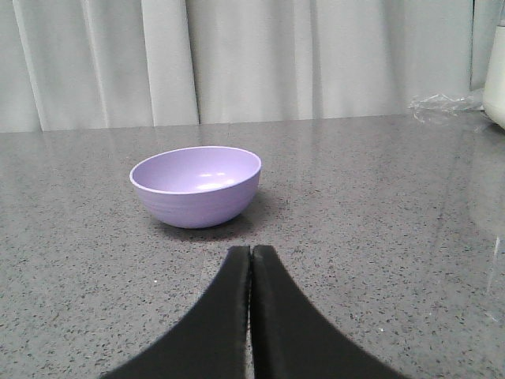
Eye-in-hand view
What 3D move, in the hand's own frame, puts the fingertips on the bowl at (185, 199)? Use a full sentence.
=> The fingertips will meet the bowl at (185, 199) after a gripper-frame move of 5.7 centimeters to the left, 7.2 centimeters down and 21.3 centimeters forward.
